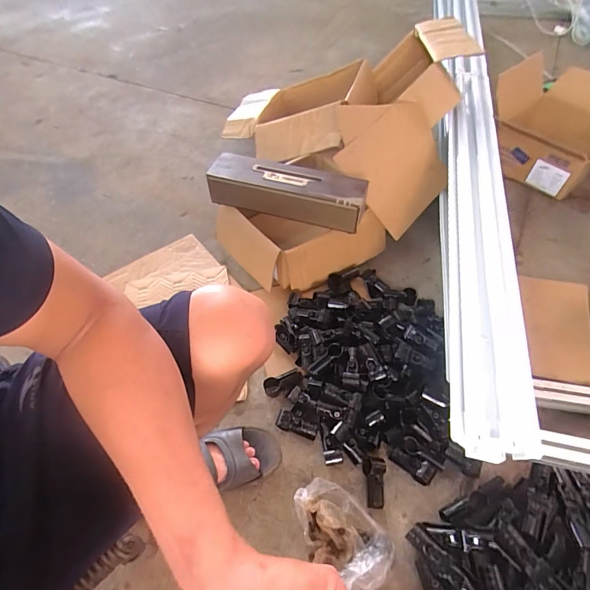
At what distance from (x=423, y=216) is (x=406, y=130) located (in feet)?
0.766

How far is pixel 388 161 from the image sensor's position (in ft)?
3.286

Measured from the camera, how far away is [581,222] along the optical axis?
47.30 inches

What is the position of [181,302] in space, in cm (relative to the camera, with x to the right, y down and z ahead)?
(-12.4, 0.9, 41.5)

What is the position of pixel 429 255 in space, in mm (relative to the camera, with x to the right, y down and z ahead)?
(364, -107, 1040)

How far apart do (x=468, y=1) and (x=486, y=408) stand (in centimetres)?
142.0

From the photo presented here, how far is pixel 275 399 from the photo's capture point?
79.3cm

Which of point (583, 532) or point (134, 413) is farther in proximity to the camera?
point (583, 532)

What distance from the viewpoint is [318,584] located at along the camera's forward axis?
270 mm

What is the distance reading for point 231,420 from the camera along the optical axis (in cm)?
77.7

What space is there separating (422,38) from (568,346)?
1057 mm

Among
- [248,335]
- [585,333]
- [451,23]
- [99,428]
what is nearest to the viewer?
[99,428]

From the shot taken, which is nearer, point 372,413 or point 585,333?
point 372,413

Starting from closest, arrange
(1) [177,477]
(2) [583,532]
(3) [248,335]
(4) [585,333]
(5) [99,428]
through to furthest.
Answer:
(1) [177,477]
(5) [99,428]
(3) [248,335]
(2) [583,532]
(4) [585,333]

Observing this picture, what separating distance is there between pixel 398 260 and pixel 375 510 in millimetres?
611

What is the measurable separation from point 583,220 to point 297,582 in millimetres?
1379

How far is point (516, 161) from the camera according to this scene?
1.250 meters

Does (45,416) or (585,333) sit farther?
(585,333)

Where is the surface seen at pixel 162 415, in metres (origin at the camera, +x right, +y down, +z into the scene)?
(-0.109, 0.099, 0.312)

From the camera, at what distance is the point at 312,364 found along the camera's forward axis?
2.584ft

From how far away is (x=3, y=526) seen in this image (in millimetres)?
369

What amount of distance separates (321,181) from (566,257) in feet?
2.433

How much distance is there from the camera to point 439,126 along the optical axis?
111.9cm
